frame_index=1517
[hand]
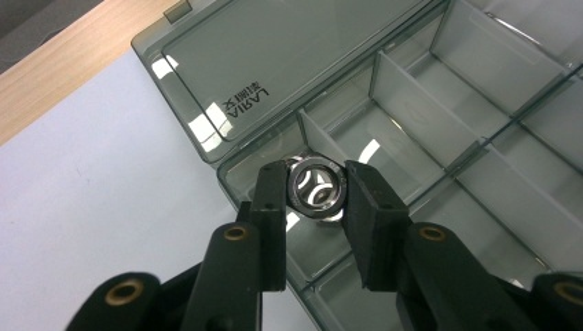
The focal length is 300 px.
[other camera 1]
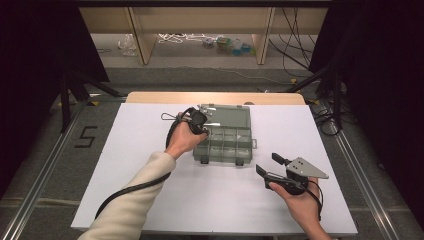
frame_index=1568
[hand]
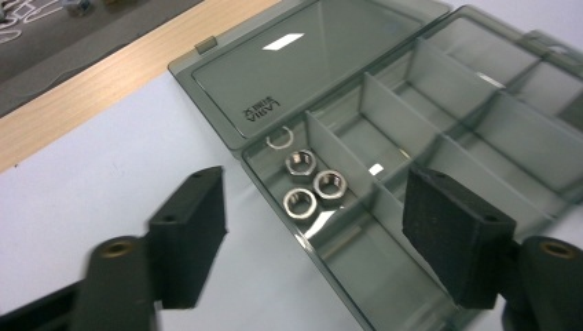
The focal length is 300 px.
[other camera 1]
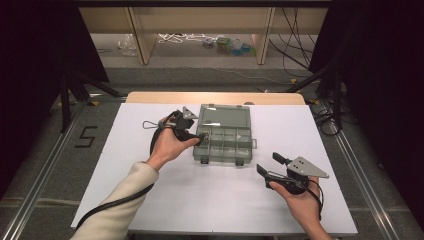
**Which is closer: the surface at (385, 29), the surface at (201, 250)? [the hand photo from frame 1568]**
surface at (201, 250)

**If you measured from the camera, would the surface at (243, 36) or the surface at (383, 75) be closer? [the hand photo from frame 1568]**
surface at (383, 75)

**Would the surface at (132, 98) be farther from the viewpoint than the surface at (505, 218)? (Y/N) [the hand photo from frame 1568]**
Y.

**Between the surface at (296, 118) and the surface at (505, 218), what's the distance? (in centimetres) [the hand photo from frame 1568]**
13.4

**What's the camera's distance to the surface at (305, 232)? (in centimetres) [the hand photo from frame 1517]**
16.1

